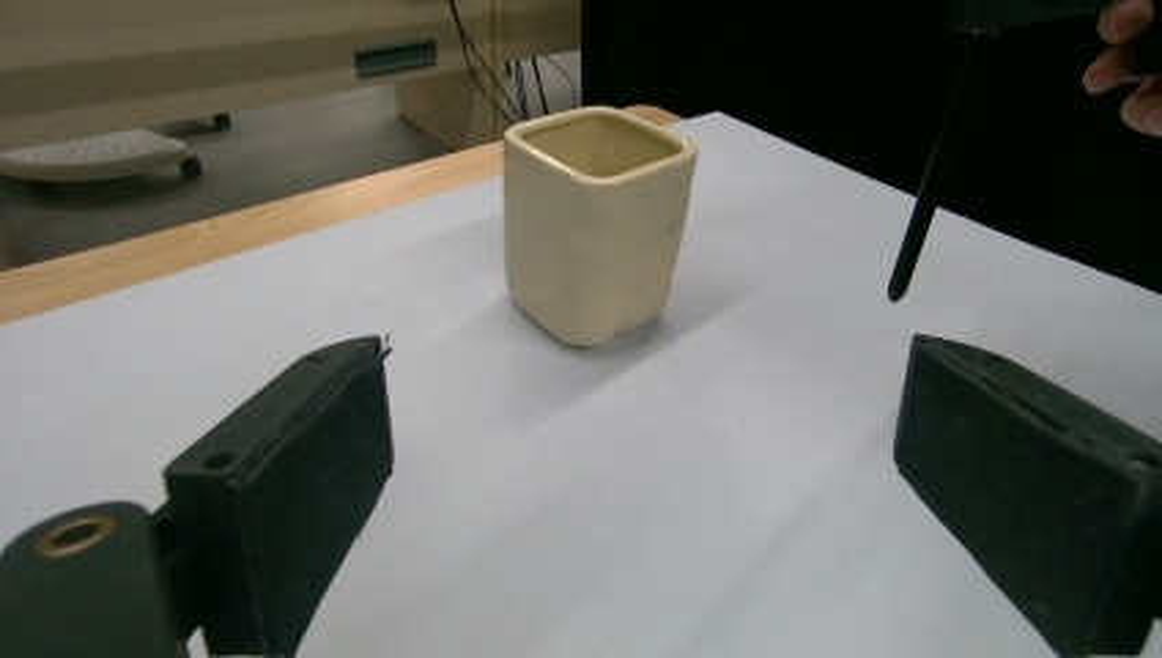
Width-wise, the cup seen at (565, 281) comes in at 9.6 centimeters.
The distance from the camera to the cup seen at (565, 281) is 30.7 centimeters.
